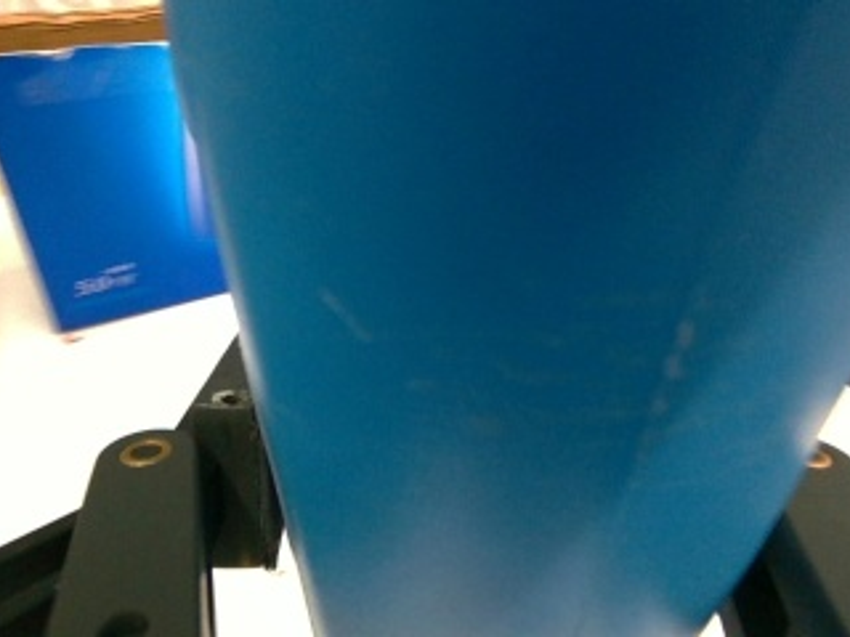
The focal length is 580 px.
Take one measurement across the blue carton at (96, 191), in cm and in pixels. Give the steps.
Physical size: about 15.8 cm
Opposite edges: (61, 52), (128, 314)
Size in the image = sqrt((128 - 61)^2 + (314 - 52)^2) = 270 px
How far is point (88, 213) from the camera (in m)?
0.326
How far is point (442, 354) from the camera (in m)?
0.046
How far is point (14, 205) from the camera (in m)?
0.307
